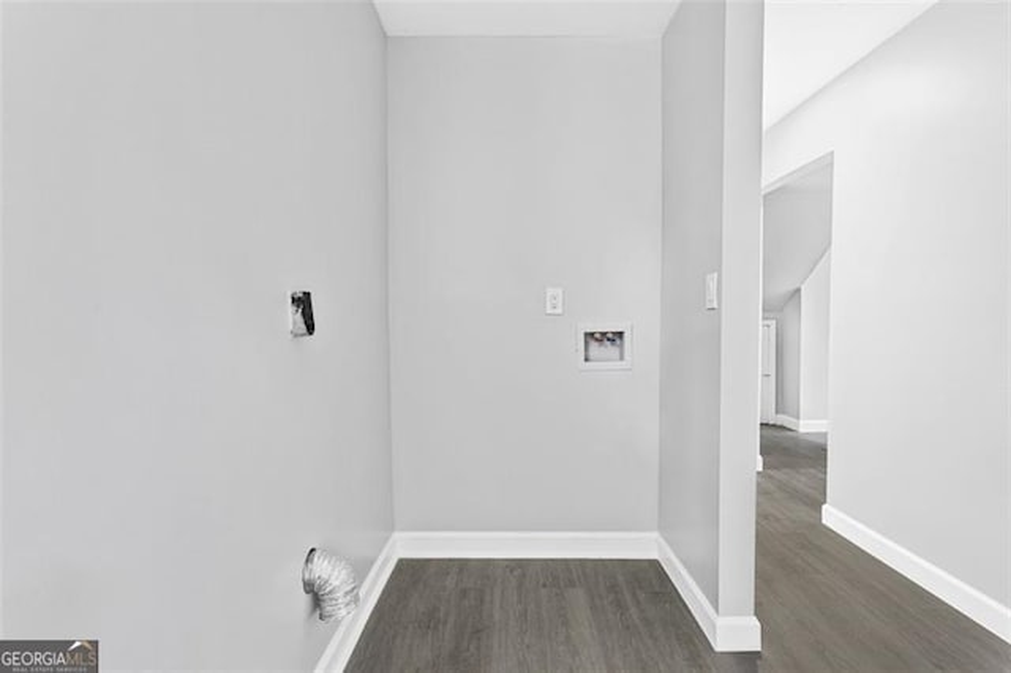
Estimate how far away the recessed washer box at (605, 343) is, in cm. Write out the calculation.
Endpoints: (579, 346), (631, 346)
Real span ≈ 25.4 cm
Span in pixels = 631 - 579 = 52 px
Focal length ≈ 600 px
Distance from the camera = focal length · real span / span in pixels = 600 · 25.4 / 52 = 293.1 cm
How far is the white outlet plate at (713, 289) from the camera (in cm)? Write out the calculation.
Endpoints: (712, 271), (712, 310)
Real span ≈ 14.0 cm
Span in pixels = 310 - 271 = 39 px
Distance from the camera = focal length · real span / span in pixels = 600 · 14.0 / 39 = 215.4 cm
